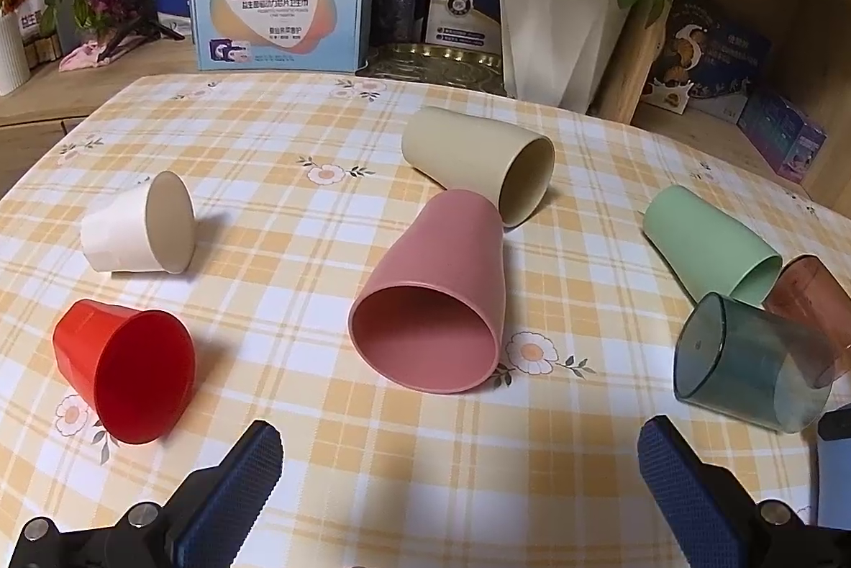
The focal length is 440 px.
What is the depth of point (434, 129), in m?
0.315
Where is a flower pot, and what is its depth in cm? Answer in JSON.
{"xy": [558, 38], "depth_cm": 43.9}
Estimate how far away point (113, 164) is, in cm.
32.0
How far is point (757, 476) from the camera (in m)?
0.211
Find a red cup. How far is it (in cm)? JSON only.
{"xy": [130, 363], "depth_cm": 15.9}
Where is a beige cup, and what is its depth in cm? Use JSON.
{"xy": [502, 161], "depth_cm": 27.5}
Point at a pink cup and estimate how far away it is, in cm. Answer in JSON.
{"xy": [426, 320], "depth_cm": 23.9}
